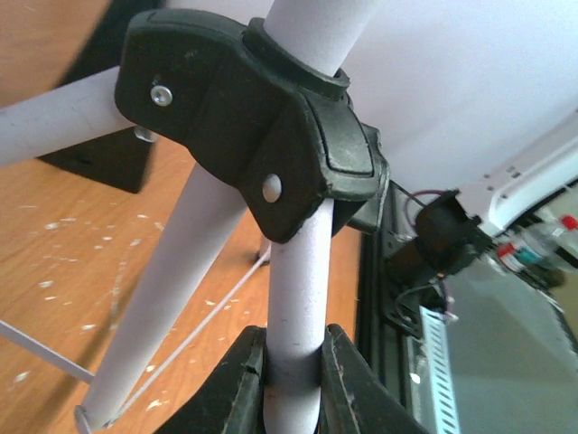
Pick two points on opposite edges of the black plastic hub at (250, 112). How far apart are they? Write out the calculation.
Real size ~ 3.5 cm
Endpoints: (204, 168), (296, 59)
Apparent size = sqrt((296 - 204)**2 + (168 - 59)**2) = 143 px
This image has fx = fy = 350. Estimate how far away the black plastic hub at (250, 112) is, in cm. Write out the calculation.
Depth = focal length * real size / apparent size = 350 * 3.5 / 143 = 8.6 cm
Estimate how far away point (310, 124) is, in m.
0.08
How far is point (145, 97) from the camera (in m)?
0.09
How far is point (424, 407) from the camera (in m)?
0.39
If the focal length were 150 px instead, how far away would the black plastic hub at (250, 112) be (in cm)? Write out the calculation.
Depth = focal length * real size / apparent size = 150 * 3.5 / 143 = 3.7 cm
